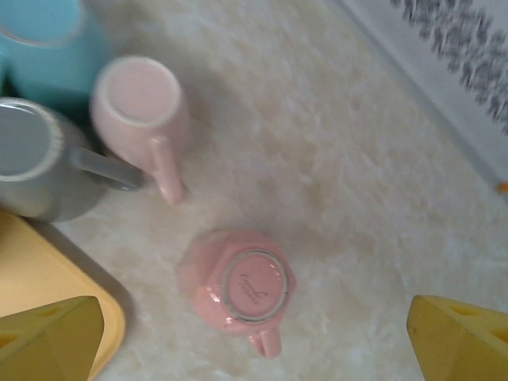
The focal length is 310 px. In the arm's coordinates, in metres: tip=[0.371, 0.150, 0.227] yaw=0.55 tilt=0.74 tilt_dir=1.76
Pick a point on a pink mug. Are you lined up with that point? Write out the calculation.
Pink mug: pixel (236, 279)
Where the gripper would land if lowered straight down: (200, 288)
Error right in the image ≈ 0.023 m
Error up in the image ≈ 0.005 m
Image right, in the arm's axes = (cos(yaw), sin(yaw)) = (cos(0.55), sin(0.55)) = (0.853, 0.523)
Image up, in the arm's axes = (-sin(yaw), cos(yaw)) = (-0.523, 0.853)
Move = error right × image right + error up × image up = 0.023 × (0.853, 0.523) + 0.005 × (-0.523, 0.853) = (0.017, 0.016) m
Goal = tip + move = (0.371, 0.150) + (0.017, 0.016) = (0.388, 0.166) m
Distance to move = √(0.017² + 0.016²) = 0.023 m
Lined up (within 0.02 m)? 0.023 ≥ 0.02, so no
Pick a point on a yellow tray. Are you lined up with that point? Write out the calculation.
Yellow tray: pixel (37, 277)
Where the gripper would land if lowered straight down: (200, 288)
Error right in the image ≈ -0.120 m
Error up in the image ≈ 0.004 m
Image right, in the arm's axes = (cos(yaw), sin(yaw)) = (cos(0.55), sin(0.55)) = (0.853, 0.523)
Image up, in the arm's axes = (-sin(yaw), cos(yaw)) = (-0.523, 0.853)
Move = error right × image right + error up × image up = -0.120 × (0.853, 0.523) + 0.004 × (-0.523, 0.853) = (-0.104, -0.059) m
Goal = tip + move = (0.371, 0.150) + (-0.104, -0.059) = (0.267, 0.091) m
Distance to move = √((-0.104)² + (-0.059)²) = 0.120 m
Lined up (within 0.02 m)? 0.120 ≥ 0.02, so no
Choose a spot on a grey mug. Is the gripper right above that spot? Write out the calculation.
Grey mug: pixel (51, 175)
Where the gripper would land if lowered straight down: (200, 288)
Error right in the image ≈ -0.093 m
Error up in the image ≈ 0.068 m
Image right, in the arm's axes = (cos(yaw), sin(yaw)) = (cos(0.55), sin(0.55)) = (0.853, 0.523)
Image up, in the arm's axes = (-sin(yaw), cos(yaw)) = (-0.523, 0.853)
Move = error right × image right + error up × image up = -0.093 × (0.853, 0.523) + 0.068 × (-0.523, 0.853) = (-0.115, 0.009) m
Goal = tip + move = (0.371, 0.150) + (-0.115, 0.009) = (0.256, 0.159) m
Distance to move = √((-0.115)² + 0.009²) = 0.115 m
Lined up (within 0.02 m)? 0.115 ≥ 0.02, so no
